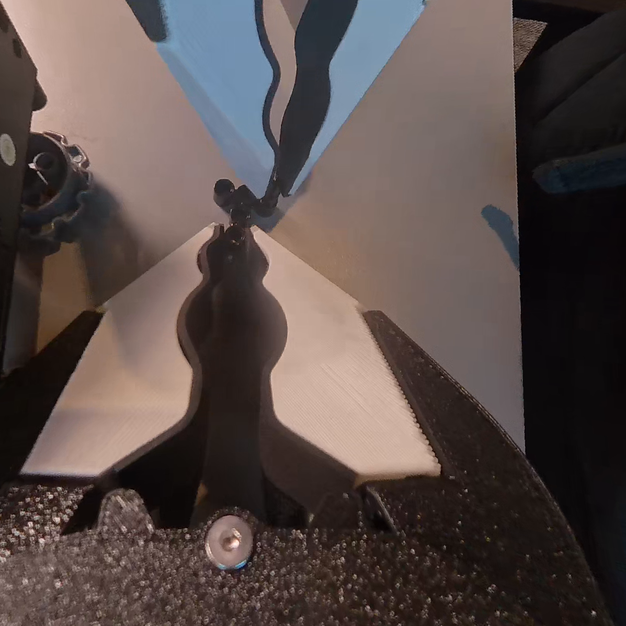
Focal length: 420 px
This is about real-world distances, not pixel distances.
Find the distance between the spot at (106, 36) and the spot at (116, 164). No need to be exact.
6 cm
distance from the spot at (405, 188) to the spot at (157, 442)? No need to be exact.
14 cm
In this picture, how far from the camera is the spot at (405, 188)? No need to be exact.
17 cm
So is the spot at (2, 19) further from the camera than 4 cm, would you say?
yes
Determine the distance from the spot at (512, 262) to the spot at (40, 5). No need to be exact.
21 cm
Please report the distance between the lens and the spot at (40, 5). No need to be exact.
14 cm
